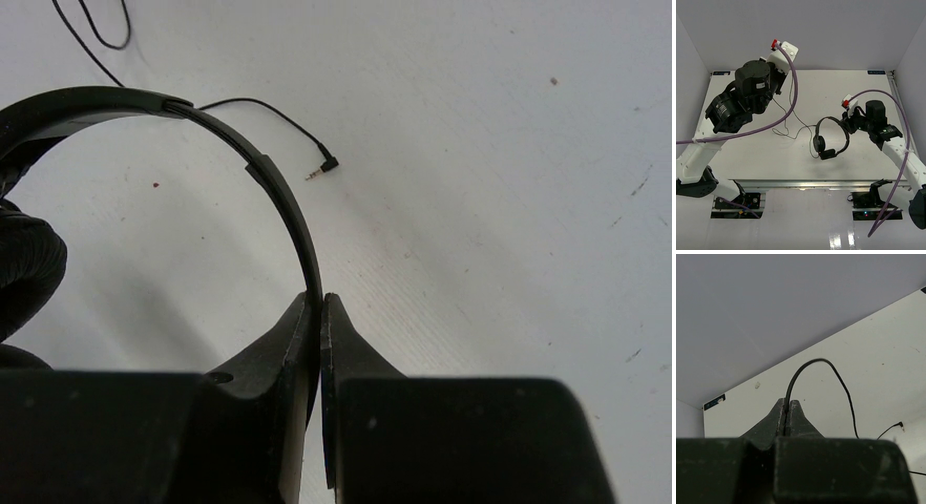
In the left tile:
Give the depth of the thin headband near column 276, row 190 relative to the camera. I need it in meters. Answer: 0.122 m
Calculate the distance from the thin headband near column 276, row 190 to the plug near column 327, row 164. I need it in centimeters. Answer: 20.7 cm
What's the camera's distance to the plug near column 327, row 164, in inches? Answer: 12.7 in
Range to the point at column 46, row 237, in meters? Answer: 0.151 m
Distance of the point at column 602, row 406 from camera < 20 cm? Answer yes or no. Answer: No
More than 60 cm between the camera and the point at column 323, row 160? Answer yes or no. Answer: No
